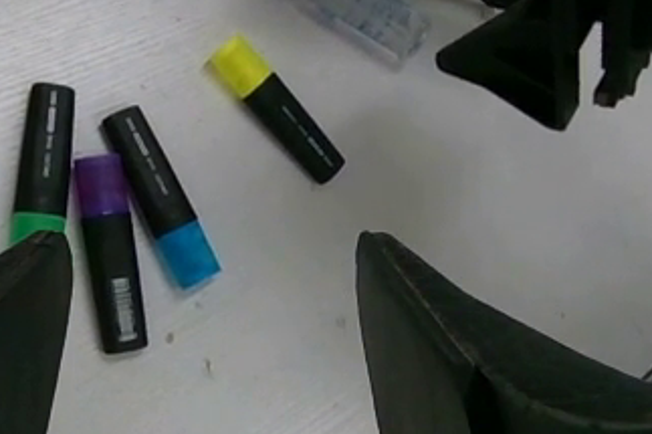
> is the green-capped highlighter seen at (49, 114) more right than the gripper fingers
no
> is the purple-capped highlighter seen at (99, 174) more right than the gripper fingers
no
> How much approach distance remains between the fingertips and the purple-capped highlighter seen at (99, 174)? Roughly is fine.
18 centimeters along the approach axis.
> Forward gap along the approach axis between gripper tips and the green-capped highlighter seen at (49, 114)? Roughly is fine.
20 centimeters ahead.
